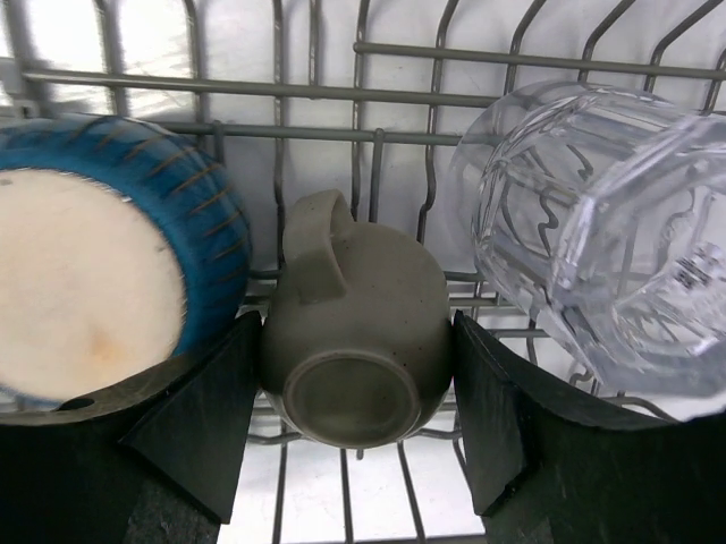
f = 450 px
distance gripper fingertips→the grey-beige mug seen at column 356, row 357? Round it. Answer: 0.03 metres
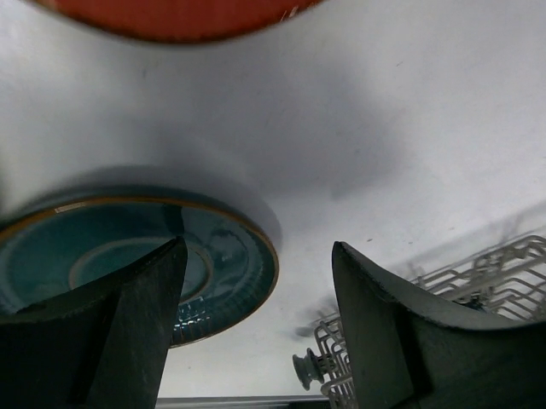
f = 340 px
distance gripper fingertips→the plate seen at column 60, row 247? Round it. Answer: 0.08 metres
